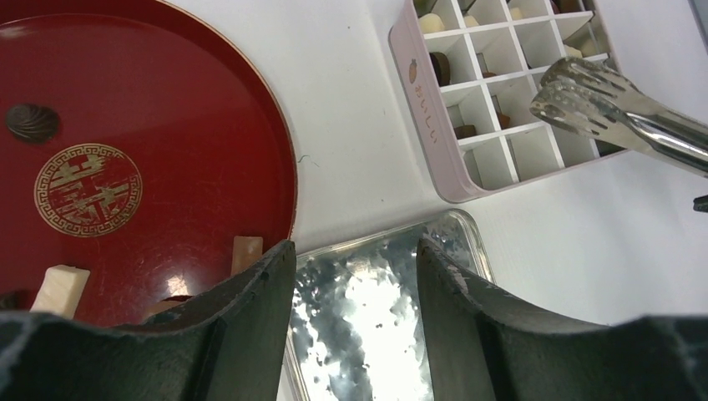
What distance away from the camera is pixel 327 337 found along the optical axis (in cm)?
29.0

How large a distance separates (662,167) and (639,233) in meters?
0.084

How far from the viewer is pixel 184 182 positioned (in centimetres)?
28.0

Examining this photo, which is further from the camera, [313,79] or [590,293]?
[590,293]

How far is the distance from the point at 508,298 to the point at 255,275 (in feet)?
0.222

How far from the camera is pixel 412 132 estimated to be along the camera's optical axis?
33.3 cm

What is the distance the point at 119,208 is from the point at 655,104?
0.389 metres

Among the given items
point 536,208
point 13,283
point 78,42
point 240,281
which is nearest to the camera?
point 240,281

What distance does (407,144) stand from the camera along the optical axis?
1.082ft

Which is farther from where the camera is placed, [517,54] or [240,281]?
[517,54]

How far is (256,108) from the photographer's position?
30.0 cm

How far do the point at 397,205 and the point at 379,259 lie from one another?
5.1 centimetres

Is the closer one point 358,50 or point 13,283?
point 13,283

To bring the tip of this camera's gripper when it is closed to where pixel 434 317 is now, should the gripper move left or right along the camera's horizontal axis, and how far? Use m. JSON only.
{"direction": "right", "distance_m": 0.025}

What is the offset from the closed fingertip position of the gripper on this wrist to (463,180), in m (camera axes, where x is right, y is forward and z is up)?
(0.083, 0.133, 0.035)

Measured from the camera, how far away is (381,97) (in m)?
0.330

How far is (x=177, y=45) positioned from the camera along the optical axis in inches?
11.50

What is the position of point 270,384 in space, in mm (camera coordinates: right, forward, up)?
(-26, 105, -54)

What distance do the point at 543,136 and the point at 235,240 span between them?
0.884ft

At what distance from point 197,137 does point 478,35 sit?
0.252 meters

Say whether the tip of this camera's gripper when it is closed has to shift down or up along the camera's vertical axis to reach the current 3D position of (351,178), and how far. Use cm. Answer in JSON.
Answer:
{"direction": "up", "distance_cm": 3.9}

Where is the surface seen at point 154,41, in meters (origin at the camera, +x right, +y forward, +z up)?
(-0.166, 0.289, 0.130)

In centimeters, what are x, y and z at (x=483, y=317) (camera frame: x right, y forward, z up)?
(2.5, 7.2, -2.3)

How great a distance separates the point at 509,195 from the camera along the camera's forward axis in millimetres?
346

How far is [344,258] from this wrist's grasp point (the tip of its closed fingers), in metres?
0.155

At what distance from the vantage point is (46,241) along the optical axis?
25.5 cm

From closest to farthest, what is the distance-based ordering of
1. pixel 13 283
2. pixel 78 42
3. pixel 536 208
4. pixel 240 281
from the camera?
pixel 240 281 < pixel 13 283 < pixel 78 42 < pixel 536 208
